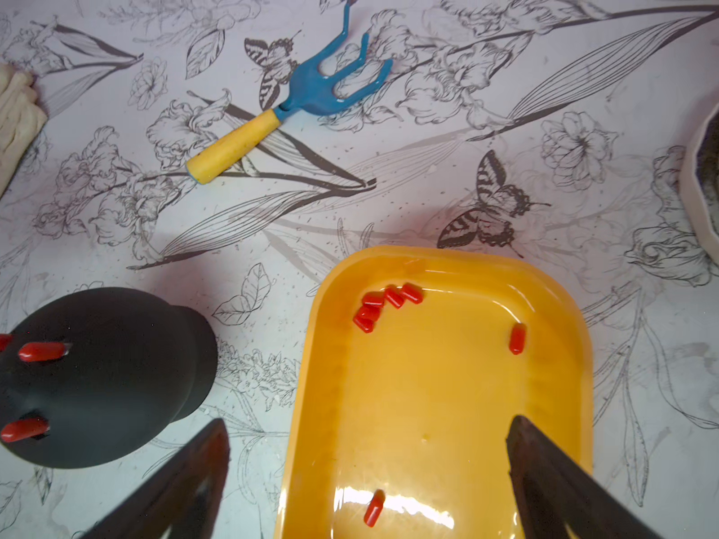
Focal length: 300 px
[request] From the camera's point of view, is pixel 458,43 or pixel 82,84 farther away?
[reply] pixel 82,84
[request] nearer the camera? pixel 702,158 or pixel 243,148
[reply] pixel 702,158
[request] the depth at pixel 21,185? A rough figure will do.
[reply] ~383 millimeters
[request] Would pixel 339,492 be more than 100 millimeters from the camera in this shot?
[reply] yes
[request] Estimate the distance between the camera and pixel 35,510. A rough figure will do.
[reply] ~303 millimeters
[request] Could you work out the distance between pixel 82,84 and pixel 339,492? A rough figure will do.
[reply] ~531 millimeters
[request] I need the actual distance from pixel 702,158 to pixel 458,43, not the on-screen one. A rough figure will do.
[reply] ~210 millimeters
